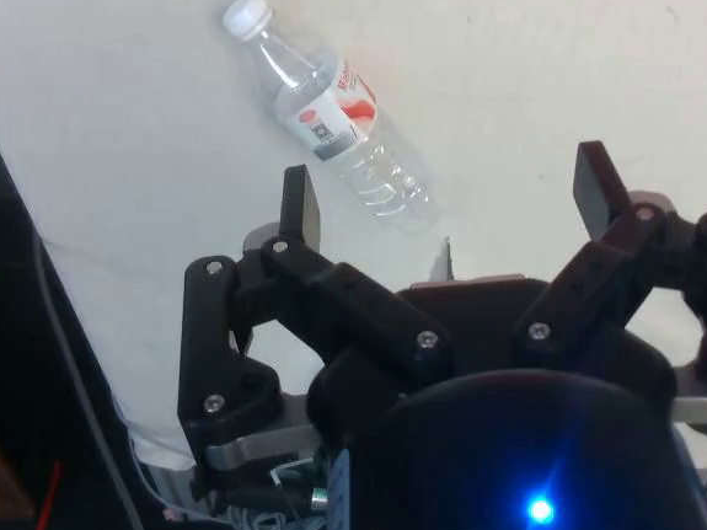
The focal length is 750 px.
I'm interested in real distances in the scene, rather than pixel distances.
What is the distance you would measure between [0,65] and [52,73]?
3.8 cm

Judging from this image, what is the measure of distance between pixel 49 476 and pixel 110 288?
0.563 m

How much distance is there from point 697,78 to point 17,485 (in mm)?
1023

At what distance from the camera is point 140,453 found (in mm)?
933

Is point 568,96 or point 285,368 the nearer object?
point 568,96

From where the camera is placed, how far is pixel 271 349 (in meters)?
0.805

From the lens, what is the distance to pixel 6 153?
0.632 meters

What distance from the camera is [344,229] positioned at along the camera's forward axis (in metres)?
0.690

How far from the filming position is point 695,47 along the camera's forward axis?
1.873 ft

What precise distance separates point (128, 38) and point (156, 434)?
0.516m

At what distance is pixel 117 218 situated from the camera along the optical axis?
2.233ft

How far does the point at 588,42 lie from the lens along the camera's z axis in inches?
22.31

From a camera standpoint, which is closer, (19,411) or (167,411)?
(167,411)

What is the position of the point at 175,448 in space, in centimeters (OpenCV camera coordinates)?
(-22.2, 22.8, 93.0)

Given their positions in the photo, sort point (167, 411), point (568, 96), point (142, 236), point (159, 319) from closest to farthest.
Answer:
point (568, 96) → point (142, 236) → point (159, 319) → point (167, 411)

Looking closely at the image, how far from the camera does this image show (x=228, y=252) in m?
0.710

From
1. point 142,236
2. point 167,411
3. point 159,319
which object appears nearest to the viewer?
point 142,236

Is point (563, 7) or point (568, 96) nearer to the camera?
point (563, 7)

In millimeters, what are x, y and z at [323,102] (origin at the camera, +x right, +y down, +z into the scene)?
(-21, -114, 527)

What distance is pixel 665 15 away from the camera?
553 mm

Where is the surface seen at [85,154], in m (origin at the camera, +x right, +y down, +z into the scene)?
(-0.225, -0.093, 0.633)

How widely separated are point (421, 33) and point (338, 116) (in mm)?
93

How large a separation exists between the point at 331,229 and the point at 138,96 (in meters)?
0.203
